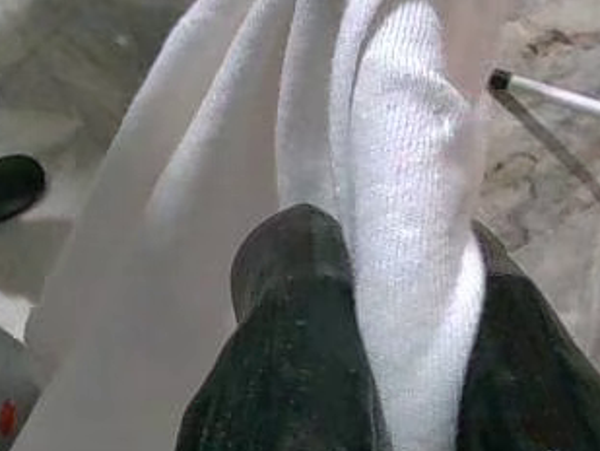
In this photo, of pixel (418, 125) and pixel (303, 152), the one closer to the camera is pixel (418, 125).
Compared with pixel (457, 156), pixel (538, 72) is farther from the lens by 110.0 cm.
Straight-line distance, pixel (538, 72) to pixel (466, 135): 117.1 cm.
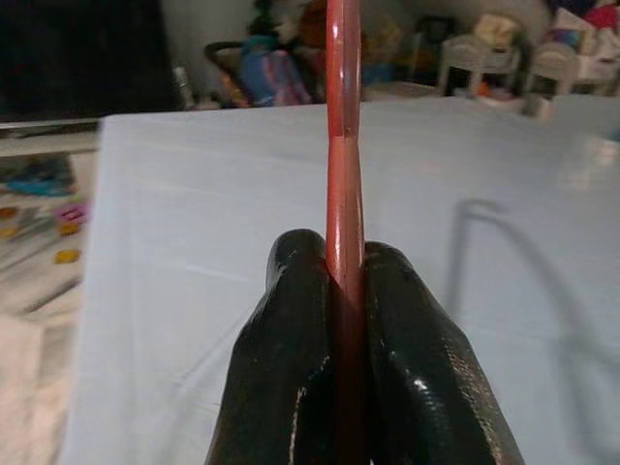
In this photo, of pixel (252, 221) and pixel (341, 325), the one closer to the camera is pixel (341, 325).
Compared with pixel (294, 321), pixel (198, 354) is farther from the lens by 16.8 cm.
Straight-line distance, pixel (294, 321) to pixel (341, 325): 1.4 cm.
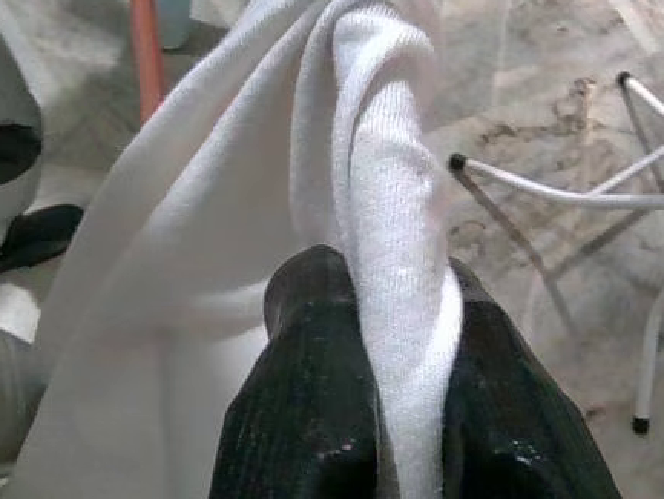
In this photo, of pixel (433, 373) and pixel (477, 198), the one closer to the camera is pixel (433, 373).
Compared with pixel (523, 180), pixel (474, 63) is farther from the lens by 17.0 cm.
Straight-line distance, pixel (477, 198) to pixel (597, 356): 35.8 cm.
